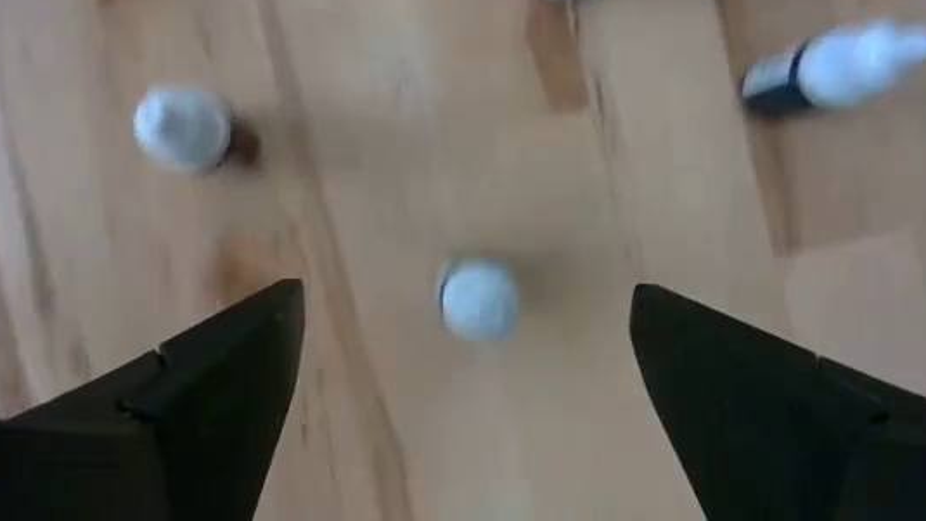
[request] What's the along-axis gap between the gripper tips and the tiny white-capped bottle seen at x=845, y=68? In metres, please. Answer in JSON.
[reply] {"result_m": 0.038}
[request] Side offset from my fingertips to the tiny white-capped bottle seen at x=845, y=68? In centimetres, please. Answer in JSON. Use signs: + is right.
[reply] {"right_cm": 8.8}
